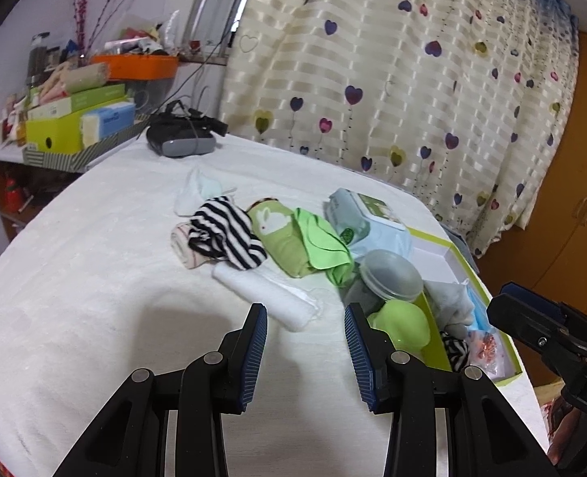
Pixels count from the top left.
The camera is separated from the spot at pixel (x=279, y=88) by 629 millimetres.
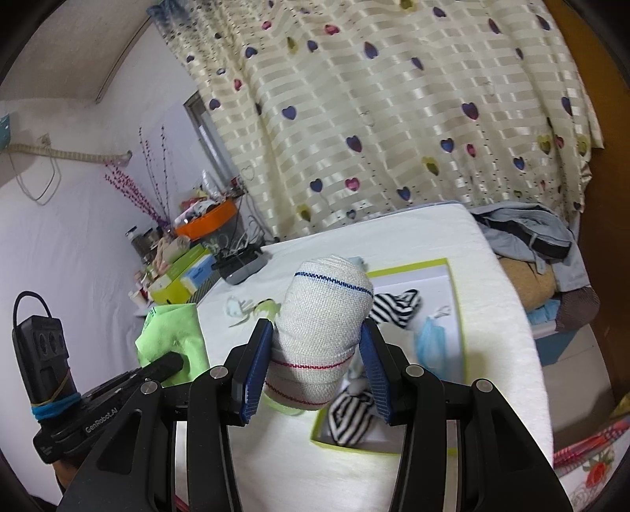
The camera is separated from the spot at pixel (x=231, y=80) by 642 millimetres.
